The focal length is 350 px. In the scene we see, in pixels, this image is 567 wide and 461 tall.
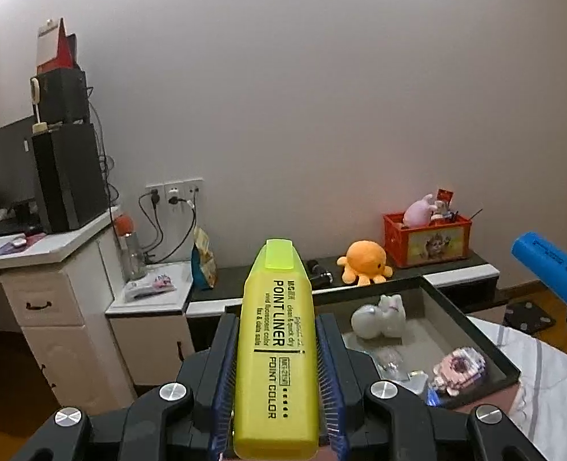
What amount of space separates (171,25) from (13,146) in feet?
2.688

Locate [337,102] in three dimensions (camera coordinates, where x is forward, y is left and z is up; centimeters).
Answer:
(131.5, -21.6, 50.4)

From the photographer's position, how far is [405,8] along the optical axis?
1208mm

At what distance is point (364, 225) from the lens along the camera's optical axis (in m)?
1.466

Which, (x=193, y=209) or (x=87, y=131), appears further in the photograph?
(x=193, y=209)

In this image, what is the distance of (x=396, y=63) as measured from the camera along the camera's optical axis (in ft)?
4.195

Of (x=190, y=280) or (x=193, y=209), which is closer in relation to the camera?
(x=190, y=280)

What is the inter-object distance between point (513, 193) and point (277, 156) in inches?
46.12

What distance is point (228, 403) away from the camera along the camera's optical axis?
8.3 centimetres

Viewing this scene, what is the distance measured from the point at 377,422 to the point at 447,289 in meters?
1.245

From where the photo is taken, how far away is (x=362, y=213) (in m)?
1.451

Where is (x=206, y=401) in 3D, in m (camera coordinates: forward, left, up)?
(0.071, 0.017, -0.039)

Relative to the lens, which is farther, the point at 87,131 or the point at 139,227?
the point at 139,227

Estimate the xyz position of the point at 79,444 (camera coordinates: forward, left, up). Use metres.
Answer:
(0.054, 0.042, -0.044)

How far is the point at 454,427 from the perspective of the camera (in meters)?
0.067

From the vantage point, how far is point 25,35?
111.1 cm

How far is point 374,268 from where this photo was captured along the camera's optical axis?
3.911 feet

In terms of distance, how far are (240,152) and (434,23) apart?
102.2 cm

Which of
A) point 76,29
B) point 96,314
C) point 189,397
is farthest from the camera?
point 76,29

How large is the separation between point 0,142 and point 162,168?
29.91 inches

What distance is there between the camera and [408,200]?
1447mm

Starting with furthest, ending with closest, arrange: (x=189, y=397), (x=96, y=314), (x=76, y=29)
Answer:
(x=76, y=29) → (x=96, y=314) → (x=189, y=397)

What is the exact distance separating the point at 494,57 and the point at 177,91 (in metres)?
1.422
